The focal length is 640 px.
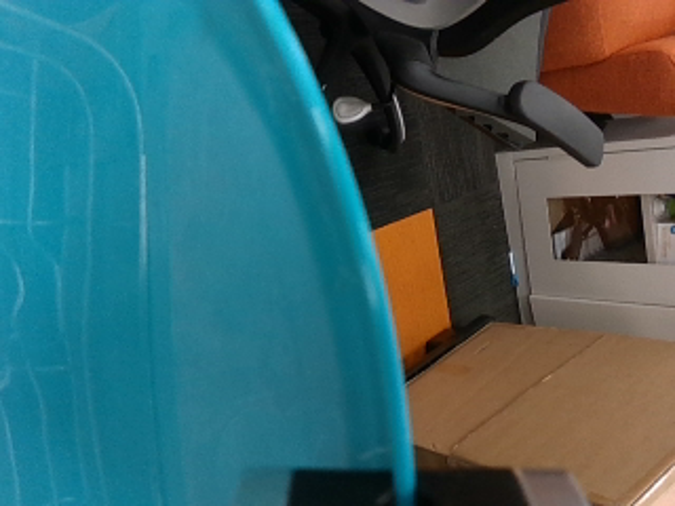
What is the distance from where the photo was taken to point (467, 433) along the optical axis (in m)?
1.250

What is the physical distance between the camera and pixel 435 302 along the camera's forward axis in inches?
67.46

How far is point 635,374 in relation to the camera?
1.316 meters

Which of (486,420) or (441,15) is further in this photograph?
(486,420)

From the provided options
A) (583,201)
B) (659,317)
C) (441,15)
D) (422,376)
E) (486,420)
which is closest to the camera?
(441,15)

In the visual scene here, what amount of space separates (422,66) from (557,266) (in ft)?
3.824

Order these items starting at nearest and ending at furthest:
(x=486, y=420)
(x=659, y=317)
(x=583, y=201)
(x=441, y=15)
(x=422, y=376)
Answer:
(x=441, y=15)
(x=486, y=420)
(x=422, y=376)
(x=659, y=317)
(x=583, y=201)

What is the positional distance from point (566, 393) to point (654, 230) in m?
0.674

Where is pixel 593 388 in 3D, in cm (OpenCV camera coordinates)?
(49.1, 27.5, 129.9)

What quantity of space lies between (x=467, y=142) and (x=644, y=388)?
2.776 ft

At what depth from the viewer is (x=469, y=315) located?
6.049 ft

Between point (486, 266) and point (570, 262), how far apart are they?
0.795 ft

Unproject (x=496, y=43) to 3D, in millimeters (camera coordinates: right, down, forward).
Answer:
(259, -364, 1131)

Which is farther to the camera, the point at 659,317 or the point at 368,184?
the point at 659,317

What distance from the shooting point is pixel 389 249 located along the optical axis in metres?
1.583

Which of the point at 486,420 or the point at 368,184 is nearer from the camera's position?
the point at 486,420

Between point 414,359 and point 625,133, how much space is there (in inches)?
33.62

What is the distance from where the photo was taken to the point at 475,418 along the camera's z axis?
1295 mm

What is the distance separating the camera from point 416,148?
166.4cm

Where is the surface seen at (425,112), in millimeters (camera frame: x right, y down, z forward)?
(201, -364, 1690)

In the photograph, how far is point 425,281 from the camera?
168.4 cm

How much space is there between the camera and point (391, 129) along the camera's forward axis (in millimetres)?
1455

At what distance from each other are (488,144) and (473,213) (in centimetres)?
22.0
